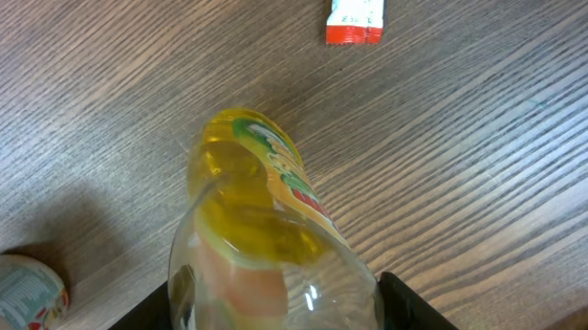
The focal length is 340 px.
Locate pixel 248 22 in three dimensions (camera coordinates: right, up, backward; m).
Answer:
(-0.026, 0.084, -0.199)

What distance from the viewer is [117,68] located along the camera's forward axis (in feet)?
0.658

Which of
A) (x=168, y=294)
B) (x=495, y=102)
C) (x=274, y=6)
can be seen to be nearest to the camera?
(x=168, y=294)

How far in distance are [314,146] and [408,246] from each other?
0.100 meters

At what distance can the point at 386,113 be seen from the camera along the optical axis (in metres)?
0.218

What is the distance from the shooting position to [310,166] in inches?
8.79

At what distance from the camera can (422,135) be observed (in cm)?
22.3

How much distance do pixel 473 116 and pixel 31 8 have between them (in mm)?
275

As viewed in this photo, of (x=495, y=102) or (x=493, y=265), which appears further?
(x=493, y=265)

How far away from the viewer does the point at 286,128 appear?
0.709 ft

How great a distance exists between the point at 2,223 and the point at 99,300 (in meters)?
0.082

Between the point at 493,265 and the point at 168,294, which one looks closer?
the point at 168,294

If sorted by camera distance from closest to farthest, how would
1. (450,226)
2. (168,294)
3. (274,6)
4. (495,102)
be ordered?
(168,294) → (274,6) → (495,102) → (450,226)

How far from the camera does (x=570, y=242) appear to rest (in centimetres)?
25.1

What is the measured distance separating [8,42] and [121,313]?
19.2 centimetres

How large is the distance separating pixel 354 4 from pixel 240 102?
0.086m

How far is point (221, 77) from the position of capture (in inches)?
8.09

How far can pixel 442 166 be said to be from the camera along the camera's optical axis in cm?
22.9

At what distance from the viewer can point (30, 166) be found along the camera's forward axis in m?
0.212

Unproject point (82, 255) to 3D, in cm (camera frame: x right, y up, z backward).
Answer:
(-14.6, -6.2, -23.0)

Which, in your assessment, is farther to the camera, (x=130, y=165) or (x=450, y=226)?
(x=450, y=226)

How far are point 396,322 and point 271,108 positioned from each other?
0.514ft

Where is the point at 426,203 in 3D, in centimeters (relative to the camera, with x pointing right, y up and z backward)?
(9.1, -2.7, -23.6)
